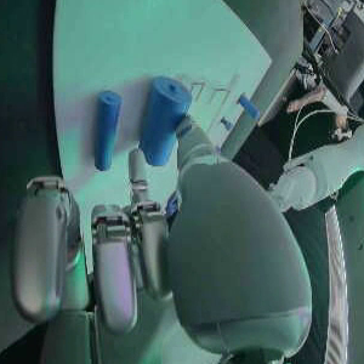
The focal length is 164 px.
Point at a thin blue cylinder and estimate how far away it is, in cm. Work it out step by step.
Location: (107, 130)
Edge pixels: (101, 170), (111, 91)
Span in pixels = √((111 - 101)² + (170 - 91)²) = 80 px
True span ≈ 5.0 cm
Depth = focal length × true span / span in pixels = 164 × 5.0 / 80 = 10.2 cm
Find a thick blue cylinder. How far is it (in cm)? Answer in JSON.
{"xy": [163, 119], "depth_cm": 12.0}
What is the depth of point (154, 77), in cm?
11.9
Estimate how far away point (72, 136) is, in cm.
9.6
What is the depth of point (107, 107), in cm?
9.0
